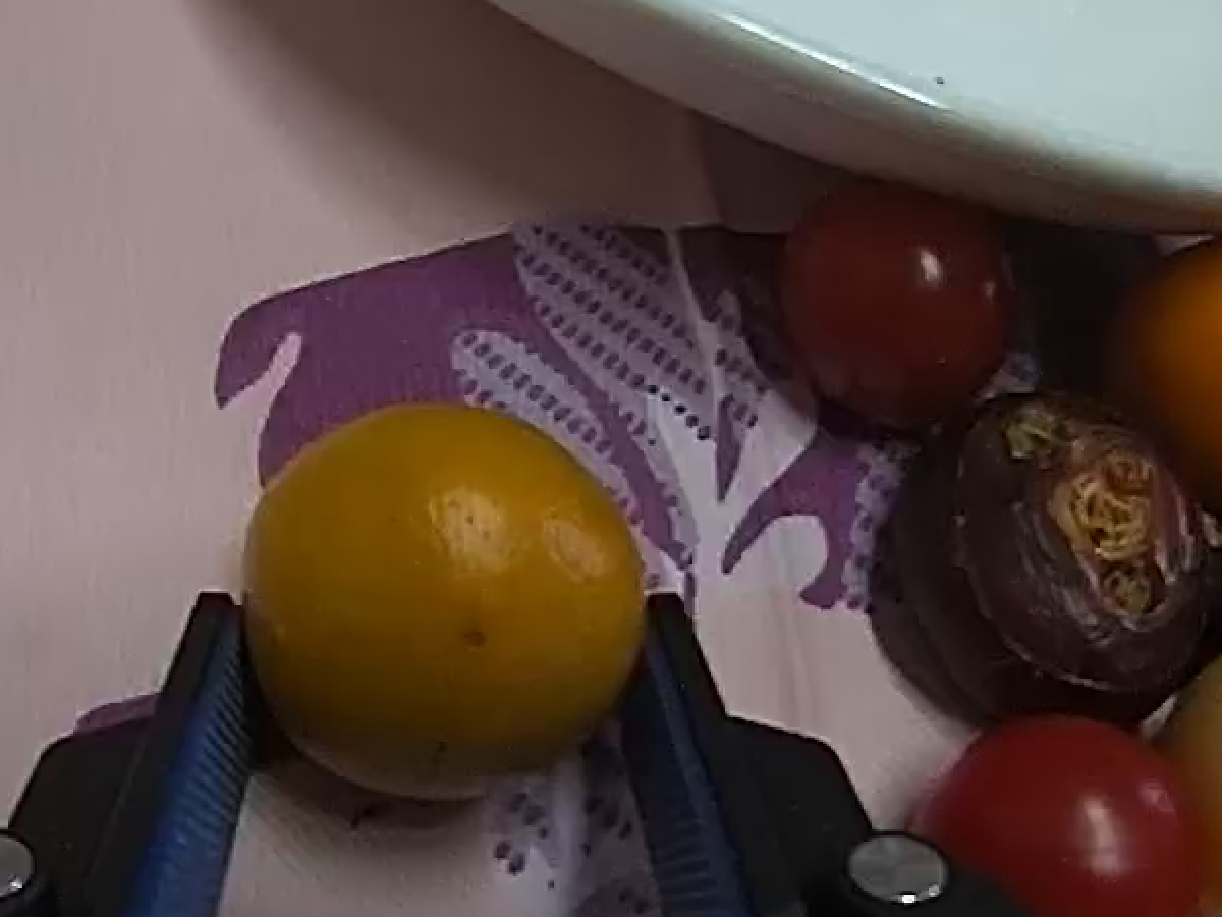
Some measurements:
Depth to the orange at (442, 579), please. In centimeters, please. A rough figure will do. 10 centimeters
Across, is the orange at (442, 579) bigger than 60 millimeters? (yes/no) no
